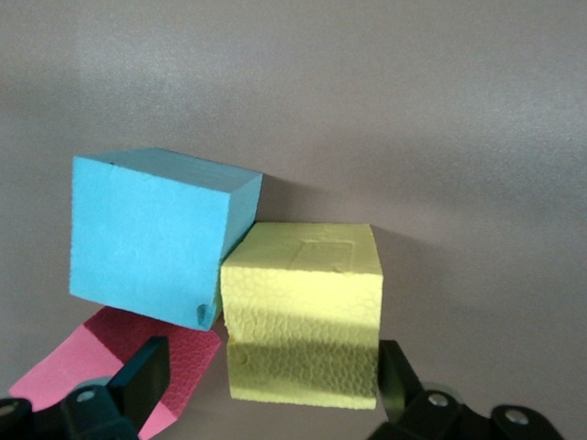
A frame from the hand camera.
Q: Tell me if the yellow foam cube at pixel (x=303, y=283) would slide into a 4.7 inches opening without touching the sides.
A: Yes.
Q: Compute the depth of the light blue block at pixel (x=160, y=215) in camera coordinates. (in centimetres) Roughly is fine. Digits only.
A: 13
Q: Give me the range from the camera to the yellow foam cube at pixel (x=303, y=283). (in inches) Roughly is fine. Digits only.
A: 5
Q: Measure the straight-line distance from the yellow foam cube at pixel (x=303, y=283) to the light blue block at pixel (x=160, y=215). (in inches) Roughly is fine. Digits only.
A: 2
